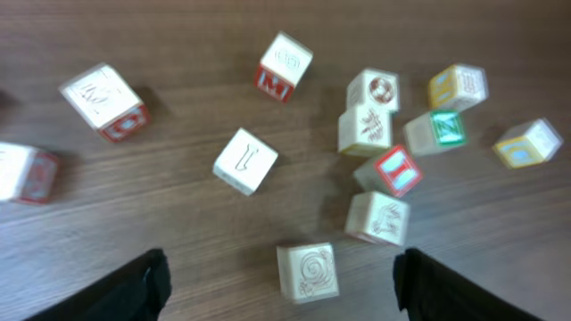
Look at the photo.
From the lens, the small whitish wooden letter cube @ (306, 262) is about 18.2 centimeters away.
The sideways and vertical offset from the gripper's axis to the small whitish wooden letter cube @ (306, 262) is 1.3 centimeters right and 6.6 centimeters down.
